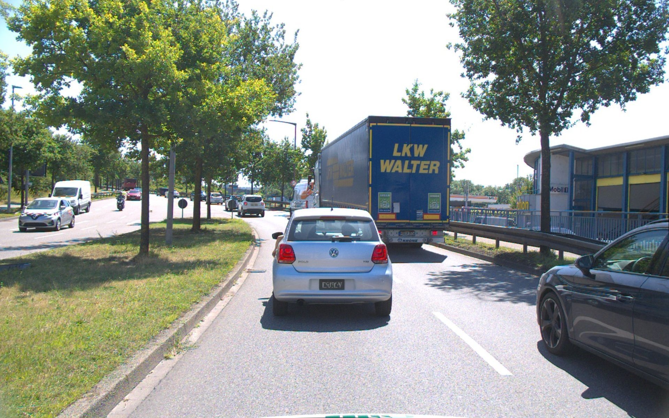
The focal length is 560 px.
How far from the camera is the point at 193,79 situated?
12380mm

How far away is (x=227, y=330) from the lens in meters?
6.94

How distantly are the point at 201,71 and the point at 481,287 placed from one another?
294 inches

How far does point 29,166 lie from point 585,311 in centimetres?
4648

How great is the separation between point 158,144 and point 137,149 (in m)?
0.56

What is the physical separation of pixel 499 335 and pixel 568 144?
3314 cm

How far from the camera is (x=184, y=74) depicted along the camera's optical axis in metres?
12.5

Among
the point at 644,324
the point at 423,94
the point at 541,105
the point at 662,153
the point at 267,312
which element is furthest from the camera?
the point at 662,153

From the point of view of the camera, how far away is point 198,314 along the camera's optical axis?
7221 millimetres

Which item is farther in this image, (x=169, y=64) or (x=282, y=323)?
(x=169, y=64)

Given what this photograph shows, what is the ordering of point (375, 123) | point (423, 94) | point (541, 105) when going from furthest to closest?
point (423, 94)
point (375, 123)
point (541, 105)

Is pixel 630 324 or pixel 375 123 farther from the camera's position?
pixel 375 123

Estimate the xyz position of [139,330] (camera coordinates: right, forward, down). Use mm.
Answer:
(-2107, 5921, 1252)

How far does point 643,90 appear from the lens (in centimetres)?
1295

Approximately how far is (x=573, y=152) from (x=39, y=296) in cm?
3464

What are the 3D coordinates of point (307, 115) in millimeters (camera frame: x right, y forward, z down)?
(-2877, 50498, -7707)

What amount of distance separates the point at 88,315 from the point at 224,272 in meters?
4.02

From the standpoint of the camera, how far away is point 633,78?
42.8ft

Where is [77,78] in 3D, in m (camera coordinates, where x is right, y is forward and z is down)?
(-5.67, 12.18, -2.62)

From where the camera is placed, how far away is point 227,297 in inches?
369

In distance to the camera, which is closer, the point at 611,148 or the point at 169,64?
the point at 169,64

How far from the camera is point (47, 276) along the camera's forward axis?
10789mm

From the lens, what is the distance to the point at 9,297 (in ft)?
27.7
